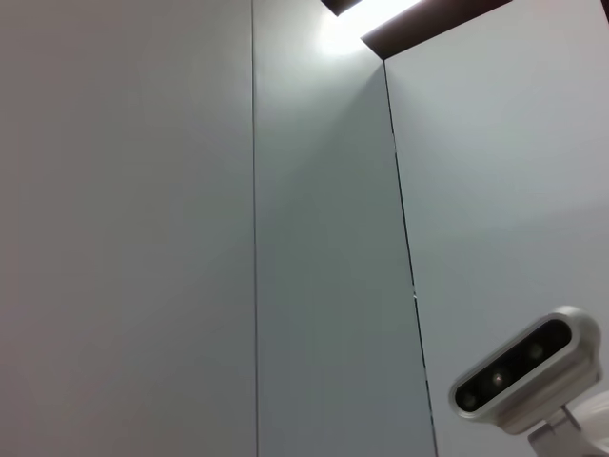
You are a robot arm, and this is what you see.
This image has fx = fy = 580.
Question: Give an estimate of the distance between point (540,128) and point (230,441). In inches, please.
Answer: The segment joining point (540,128) and point (230,441) has a length of 30.2 in.

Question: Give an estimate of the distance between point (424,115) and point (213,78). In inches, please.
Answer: The segment joining point (424,115) and point (213,78) has a length of 22.5 in.

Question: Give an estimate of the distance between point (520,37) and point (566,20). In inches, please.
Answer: The segment joining point (520,37) and point (566,20) has a length of 3.2 in.

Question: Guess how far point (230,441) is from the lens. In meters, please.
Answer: Point (230,441) lies at roughly 0.636 m from the camera.

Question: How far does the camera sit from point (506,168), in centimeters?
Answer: Looking through the camera, point (506,168) is about 106.2 cm away.

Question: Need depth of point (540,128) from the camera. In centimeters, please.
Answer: The camera is separated from point (540,128) by 104.2 cm.

